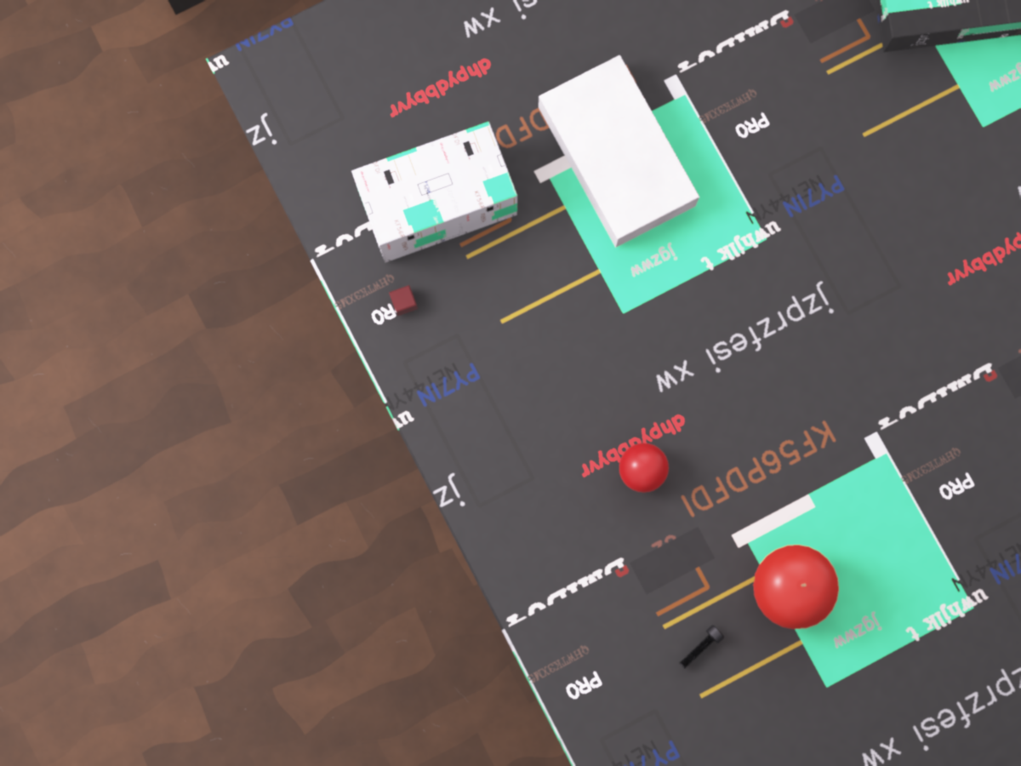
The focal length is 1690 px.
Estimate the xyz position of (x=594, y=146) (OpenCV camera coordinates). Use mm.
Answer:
(75, -210, 1507)

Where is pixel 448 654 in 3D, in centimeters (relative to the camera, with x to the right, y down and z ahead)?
(-7.6, 33.5, 209.2)

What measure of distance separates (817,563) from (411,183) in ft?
1.56

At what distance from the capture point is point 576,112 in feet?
4.96

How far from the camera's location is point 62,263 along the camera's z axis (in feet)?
7.12

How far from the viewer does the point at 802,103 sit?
1.55 m

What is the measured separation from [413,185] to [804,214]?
35.6 centimetres

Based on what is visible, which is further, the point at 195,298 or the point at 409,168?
the point at 195,298

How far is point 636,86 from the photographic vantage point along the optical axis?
4.974 feet

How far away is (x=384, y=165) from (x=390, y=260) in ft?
0.31

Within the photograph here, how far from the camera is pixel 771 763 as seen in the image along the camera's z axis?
1.46 metres

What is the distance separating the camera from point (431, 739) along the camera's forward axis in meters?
2.08

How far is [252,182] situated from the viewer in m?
2.19

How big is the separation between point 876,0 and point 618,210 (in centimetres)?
31.8

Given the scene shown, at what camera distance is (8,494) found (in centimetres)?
212.4

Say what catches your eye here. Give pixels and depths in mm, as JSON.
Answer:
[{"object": "box", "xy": [618, 151], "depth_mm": 1507}, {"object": "ball", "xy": [643, 467], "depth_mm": 1454}]

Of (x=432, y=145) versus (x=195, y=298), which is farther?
(x=195, y=298)
